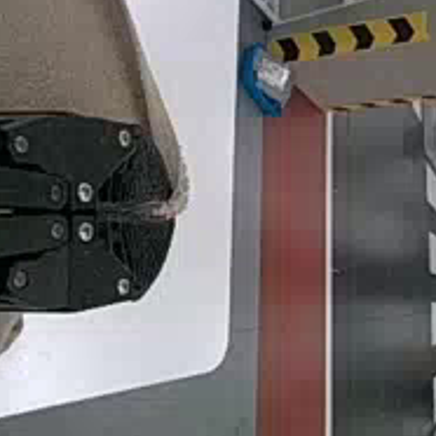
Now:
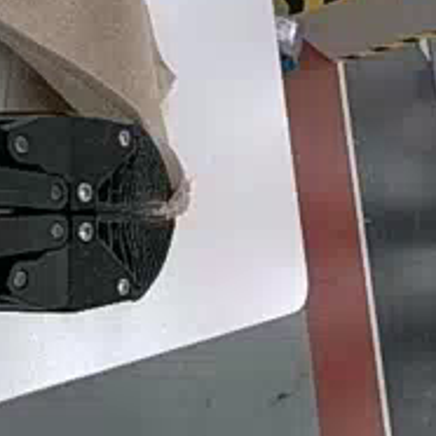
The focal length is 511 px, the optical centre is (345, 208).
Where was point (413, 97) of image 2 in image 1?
[399, 153]
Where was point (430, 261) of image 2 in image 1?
[397, 318]
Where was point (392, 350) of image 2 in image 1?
[344, 406]
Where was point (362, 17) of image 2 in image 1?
[353, 73]
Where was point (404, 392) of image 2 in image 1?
out of view
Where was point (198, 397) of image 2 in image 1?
[127, 435]
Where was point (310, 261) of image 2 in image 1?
[270, 305]
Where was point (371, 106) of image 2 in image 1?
[355, 158]
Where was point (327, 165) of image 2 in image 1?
[301, 210]
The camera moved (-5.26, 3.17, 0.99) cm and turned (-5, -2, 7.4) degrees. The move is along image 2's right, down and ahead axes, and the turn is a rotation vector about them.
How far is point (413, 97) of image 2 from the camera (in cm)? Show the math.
In image 1: (399, 153)
Lens distortion: small
Without the rotation = (399, 153) rotated by (5, 2, -7.4) degrees = (407, 99)
Disparity in x = 407 - 413 = -6 px, too small to triangulate
Estimated depth: about 530.2 cm
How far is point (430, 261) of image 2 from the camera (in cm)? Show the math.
In image 1: (397, 318)
Lens distortion: small
Without the rotation = (397, 318) rotated by (5, 2, -7.4) degrees = (425, 264)
Disparity in x = 425 - 430 = -5 px, too small to triangulate
Estimated depth: about 482.1 cm
